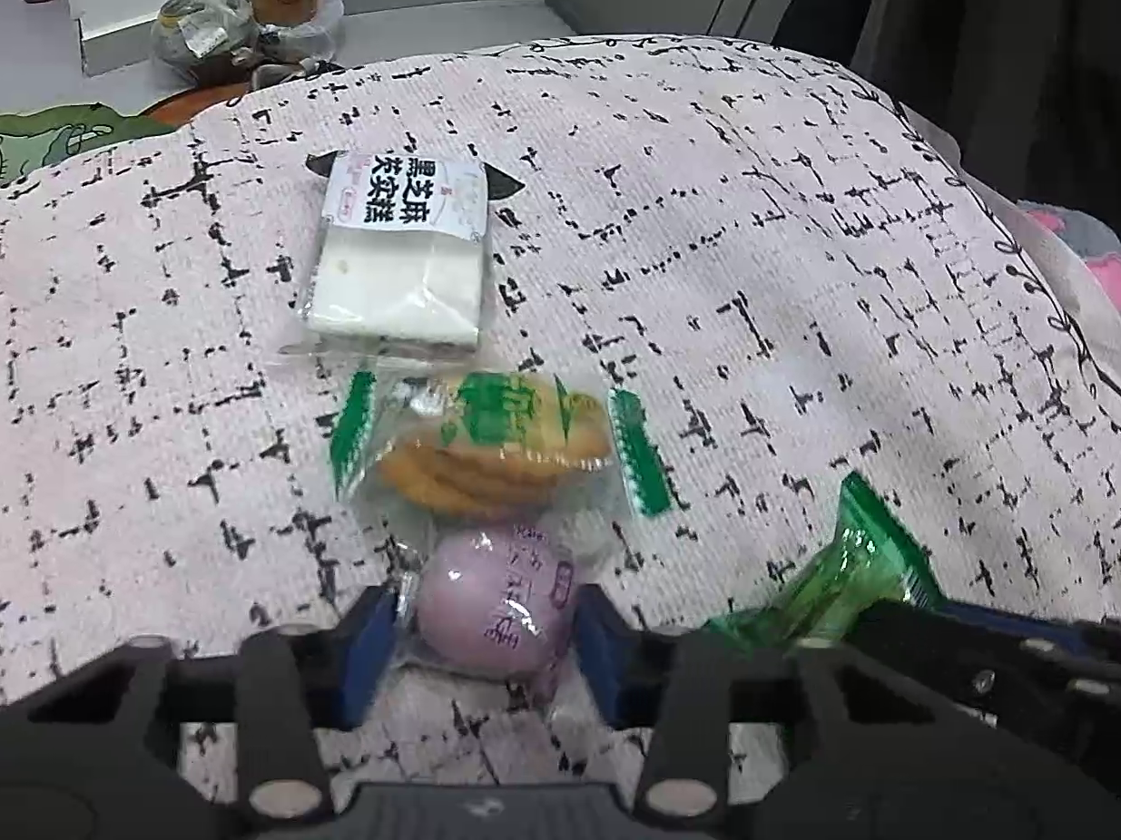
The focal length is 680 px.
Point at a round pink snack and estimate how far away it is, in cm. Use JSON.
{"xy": [494, 594], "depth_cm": 14.7}
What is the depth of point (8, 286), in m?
0.19
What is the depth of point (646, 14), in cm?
100.6
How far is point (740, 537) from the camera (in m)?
0.19
